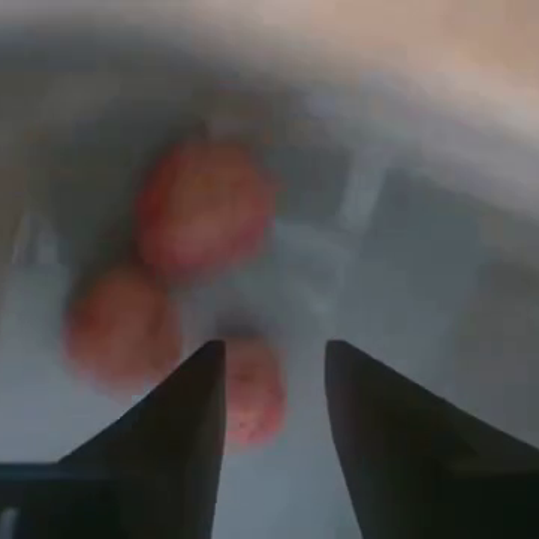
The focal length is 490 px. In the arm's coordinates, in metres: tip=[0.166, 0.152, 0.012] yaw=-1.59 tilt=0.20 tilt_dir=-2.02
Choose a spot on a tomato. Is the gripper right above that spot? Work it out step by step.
Tomato: at (207, 196)
Where the gripper would land: (254, 291)
Gap right in the picture ~ -0.015 m
Gap up in the picture ~ 0.032 m
Picture right, in the arm's axes = (cos(yaw), sin(yaw)) = (cos(-1.59), sin(-1.59)) = (-0.019, -1.000)
Picture up, in the arm's axes = (-sin(yaw), cos(yaw)) = (1.000, -0.019)
Move = gap right * picture right + gap up * picture up = -0.015 * (-0.019, -1.000) + 0.032 * (1.000, -0.019) = (0.032, 0.014) m
New position = tip + move = (0.166, 0.152) + (0.032, 0.014) = (0.198, 0.166) m
Distance to move = sqrt(0.032**2 + 0.014**2) = 0.035 m
Lined up (within 0.02 m)? 0.035 >= 0.02, so no
